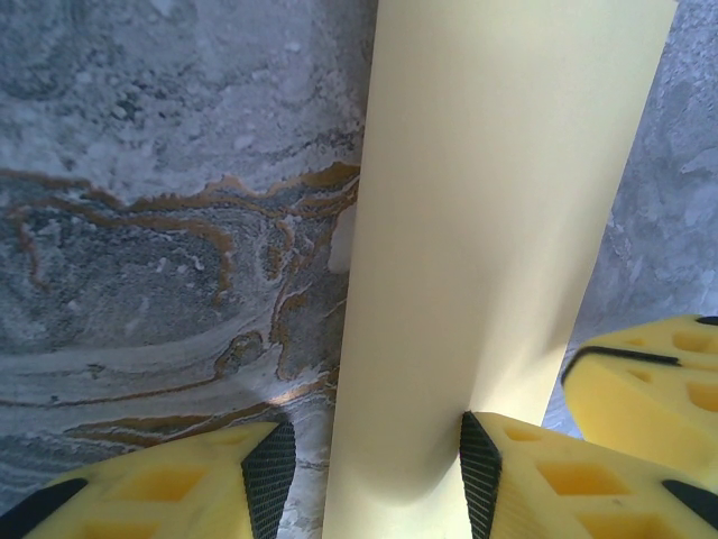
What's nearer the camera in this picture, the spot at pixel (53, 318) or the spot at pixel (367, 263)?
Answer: spot at pixel (53, 318)
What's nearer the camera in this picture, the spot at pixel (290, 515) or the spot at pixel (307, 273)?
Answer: spot at pixel (307, 273)
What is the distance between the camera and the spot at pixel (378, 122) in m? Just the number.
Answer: 0.073
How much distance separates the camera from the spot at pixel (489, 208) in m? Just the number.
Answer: 0.089
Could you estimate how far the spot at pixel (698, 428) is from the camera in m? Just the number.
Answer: 0.087
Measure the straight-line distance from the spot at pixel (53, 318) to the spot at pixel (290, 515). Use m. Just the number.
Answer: 0.070
